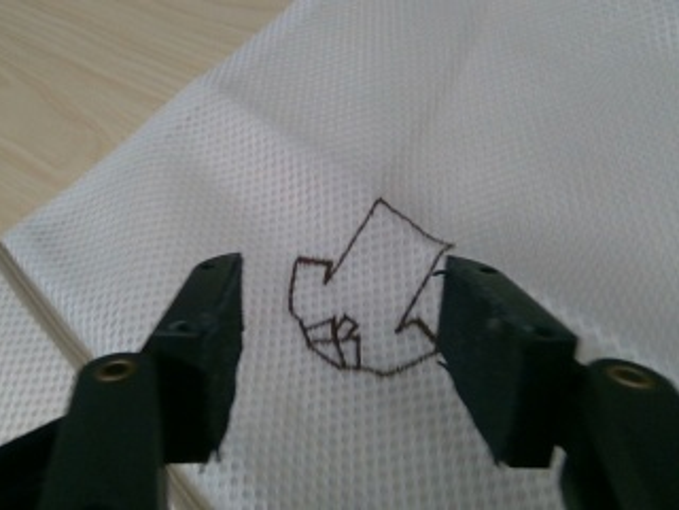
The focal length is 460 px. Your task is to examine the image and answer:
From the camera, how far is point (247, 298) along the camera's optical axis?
17.2cm

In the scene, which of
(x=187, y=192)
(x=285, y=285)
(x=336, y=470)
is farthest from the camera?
(x=187, y=192)

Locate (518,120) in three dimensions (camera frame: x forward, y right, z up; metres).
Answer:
(0.199, 0.074, 0.056)

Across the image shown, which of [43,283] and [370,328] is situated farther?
[43,283]

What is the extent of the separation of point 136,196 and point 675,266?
20.8 cm

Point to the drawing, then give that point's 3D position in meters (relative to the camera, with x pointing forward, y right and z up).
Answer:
(368, 292), at (0.168, 0.010, -0.013)

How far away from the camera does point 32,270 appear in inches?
7.51

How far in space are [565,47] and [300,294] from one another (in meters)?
0.165

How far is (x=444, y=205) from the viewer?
182 millimetres

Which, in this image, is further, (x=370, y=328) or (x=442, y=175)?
(x=442, y=175)

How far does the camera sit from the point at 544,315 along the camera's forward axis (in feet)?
0.257

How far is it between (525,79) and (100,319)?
20.6cm

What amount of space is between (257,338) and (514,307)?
106 millimetres

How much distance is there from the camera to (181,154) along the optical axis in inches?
7.95

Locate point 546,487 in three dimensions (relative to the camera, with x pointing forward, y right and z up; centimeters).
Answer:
(13.2, 5.7, -6.4)

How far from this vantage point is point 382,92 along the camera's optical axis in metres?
0.210

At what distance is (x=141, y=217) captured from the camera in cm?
19.4

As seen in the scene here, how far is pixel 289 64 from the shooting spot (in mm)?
229
